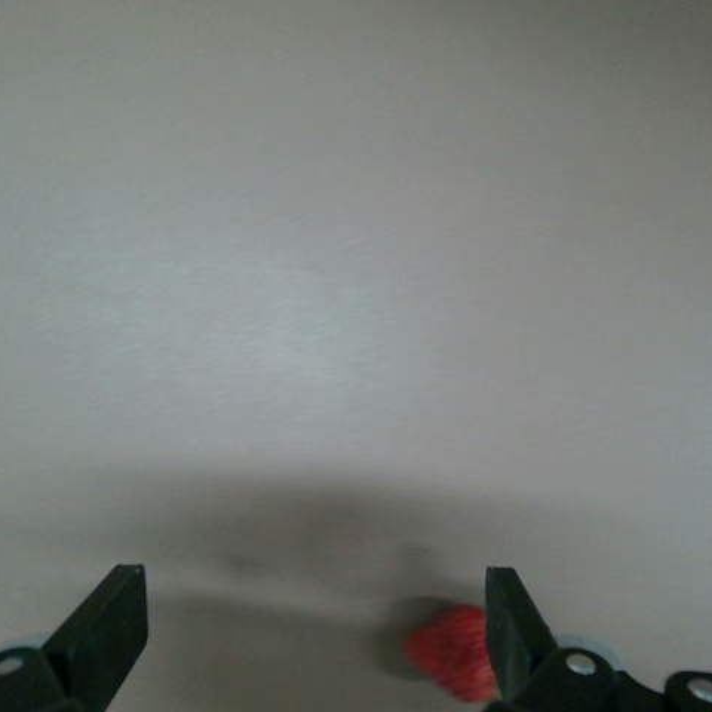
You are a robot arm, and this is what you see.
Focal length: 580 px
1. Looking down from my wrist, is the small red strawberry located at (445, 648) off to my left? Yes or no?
No
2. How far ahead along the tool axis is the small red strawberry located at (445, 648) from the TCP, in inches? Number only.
1.3
